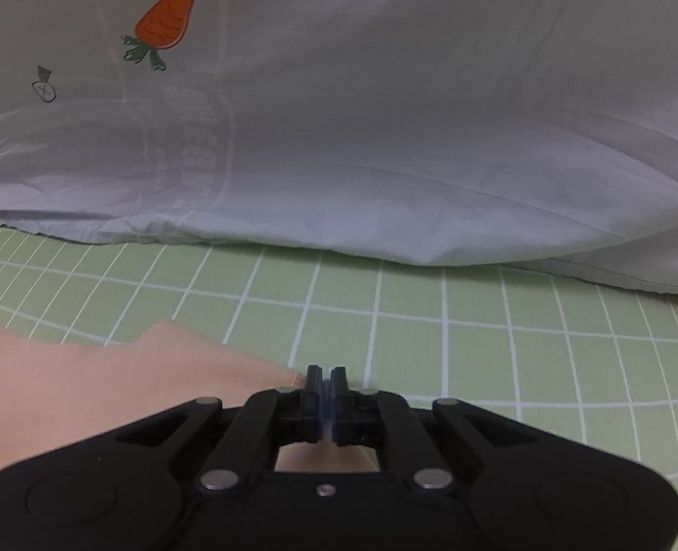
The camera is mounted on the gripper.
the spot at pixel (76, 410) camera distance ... 0.151 metres
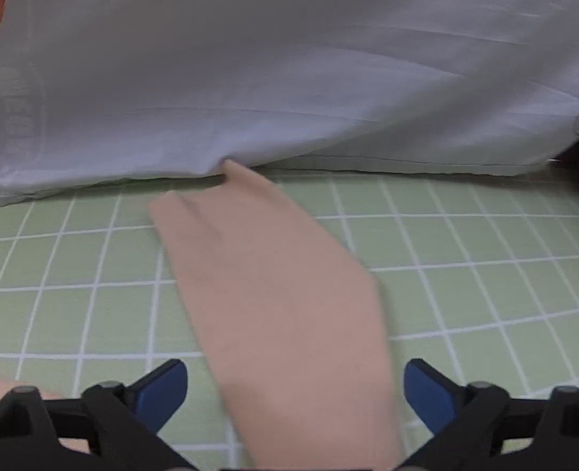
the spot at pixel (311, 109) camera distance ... 0.250 metres
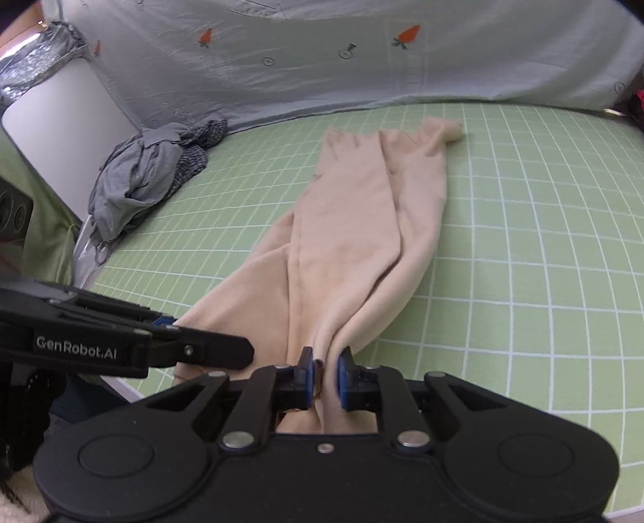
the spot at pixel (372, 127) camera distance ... 0.504 metres
